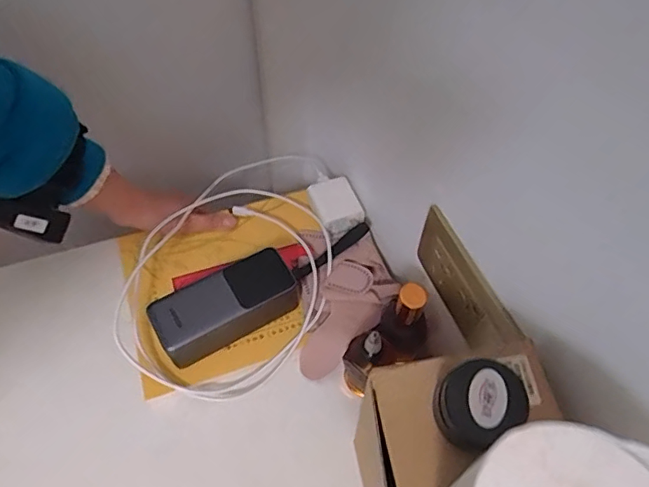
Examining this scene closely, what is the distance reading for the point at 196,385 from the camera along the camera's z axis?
1.561ft

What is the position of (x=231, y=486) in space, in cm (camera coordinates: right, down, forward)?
(-8.0, 20.9, 44.0)

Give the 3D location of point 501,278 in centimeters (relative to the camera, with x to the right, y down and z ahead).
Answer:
(14.7, 2.9, 40.7)

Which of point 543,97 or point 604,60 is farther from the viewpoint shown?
point 543,97

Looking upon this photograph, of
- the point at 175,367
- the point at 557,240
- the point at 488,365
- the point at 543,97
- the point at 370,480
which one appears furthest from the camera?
the point at 175,367

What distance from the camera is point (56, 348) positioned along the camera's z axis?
1.624ft

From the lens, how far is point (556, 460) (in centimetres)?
18.2

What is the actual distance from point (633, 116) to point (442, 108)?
0.629 ft

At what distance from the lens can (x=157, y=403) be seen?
465mm

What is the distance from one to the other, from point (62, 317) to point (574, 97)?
491 mm

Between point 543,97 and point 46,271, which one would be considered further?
point 46,271

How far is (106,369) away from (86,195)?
6.43 inches

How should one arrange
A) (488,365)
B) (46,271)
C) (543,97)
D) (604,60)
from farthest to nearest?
1. (46,271)
2. (488,365)
3. (543,97)
4. (604,60)

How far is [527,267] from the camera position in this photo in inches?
14.54

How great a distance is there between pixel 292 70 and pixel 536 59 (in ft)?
1.245

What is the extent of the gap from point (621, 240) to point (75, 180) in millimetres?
436

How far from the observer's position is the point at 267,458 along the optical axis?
45.1 cm

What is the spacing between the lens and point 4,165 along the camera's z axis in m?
0.408

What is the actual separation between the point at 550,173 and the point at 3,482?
19.15 inches

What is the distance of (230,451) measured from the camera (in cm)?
45.3

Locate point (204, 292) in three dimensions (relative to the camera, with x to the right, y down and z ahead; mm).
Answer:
(-108, 44, 465)

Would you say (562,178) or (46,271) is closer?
(562,178)

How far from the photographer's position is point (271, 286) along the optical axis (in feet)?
1.567
